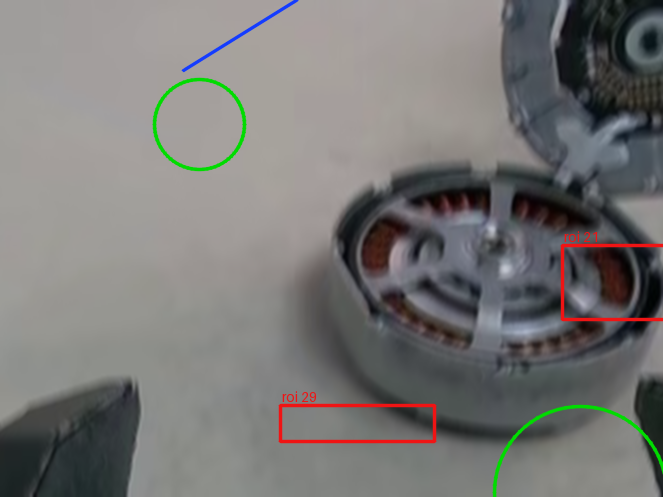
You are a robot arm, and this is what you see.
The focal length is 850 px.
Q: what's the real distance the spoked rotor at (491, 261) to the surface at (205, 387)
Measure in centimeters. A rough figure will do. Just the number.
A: 8
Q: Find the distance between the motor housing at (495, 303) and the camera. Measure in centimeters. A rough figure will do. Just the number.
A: 21
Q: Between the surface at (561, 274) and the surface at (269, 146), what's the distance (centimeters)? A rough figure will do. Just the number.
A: 14
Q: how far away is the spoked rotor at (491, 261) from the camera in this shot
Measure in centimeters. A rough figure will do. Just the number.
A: 22
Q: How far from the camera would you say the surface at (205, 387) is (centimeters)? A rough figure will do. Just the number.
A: 22
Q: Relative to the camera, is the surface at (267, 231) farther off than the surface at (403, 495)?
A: Yes
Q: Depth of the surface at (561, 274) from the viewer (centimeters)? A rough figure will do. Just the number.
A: 22
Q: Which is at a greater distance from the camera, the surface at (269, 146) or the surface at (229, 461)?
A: surface at (269, 146)
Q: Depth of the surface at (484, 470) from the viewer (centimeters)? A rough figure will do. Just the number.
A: 20
